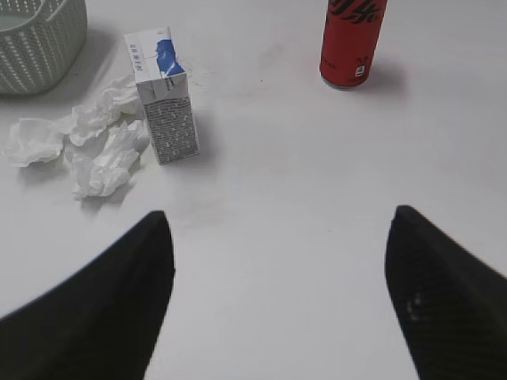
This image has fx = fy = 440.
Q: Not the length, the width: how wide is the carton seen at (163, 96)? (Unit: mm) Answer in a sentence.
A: To grasp the carton seen at (163, 96), the gripper must open about 36 millimeters.
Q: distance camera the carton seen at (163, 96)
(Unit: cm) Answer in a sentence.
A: The distance between the lens and the carton seen at (163, 96) is 34 centimeters.
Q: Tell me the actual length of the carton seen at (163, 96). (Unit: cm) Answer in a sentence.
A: Physically, the carton seen at (163, 96) is about 11 centimeters in length.
